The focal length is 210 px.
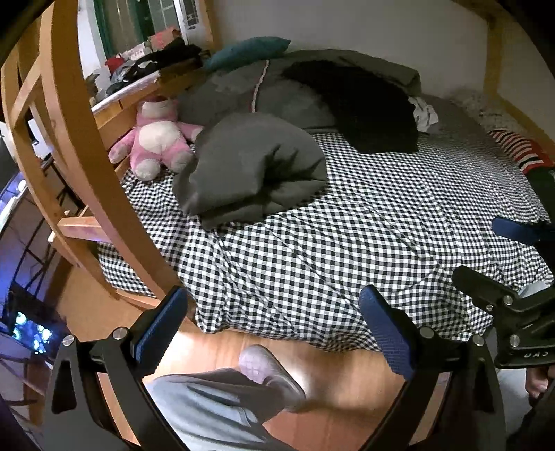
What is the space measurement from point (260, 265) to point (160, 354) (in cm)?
34.8

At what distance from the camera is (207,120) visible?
2.001 feet

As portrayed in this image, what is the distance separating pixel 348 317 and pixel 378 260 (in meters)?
0.13

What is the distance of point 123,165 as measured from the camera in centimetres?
57.4

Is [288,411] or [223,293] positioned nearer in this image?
[223,293]

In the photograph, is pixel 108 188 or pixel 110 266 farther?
pixel 110 266

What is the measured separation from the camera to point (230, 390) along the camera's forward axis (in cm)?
30.0

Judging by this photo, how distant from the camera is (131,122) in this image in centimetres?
54.1

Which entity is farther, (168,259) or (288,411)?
(288,411)

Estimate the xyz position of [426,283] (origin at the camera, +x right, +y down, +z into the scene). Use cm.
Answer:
(31.0, 10.7, 34.9)

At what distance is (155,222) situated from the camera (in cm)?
46.5

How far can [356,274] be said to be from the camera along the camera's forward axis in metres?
0.40

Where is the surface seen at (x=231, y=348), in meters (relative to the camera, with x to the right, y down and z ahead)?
(-0.158, 0.432, 0.692)

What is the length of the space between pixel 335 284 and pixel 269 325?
156 mm

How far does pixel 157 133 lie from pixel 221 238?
382 mm

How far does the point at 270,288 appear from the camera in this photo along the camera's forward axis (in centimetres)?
40.9

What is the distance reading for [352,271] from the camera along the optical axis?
0.40 metres

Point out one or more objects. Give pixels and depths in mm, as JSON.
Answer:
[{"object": "bed", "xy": [364, 236], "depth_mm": 429}, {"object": "pink plush bear", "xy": [156, 142], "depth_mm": 512}, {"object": "wood floor", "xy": [208, 350], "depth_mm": 688}, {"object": "folded grey garment", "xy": [250, 170], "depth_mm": 388}]
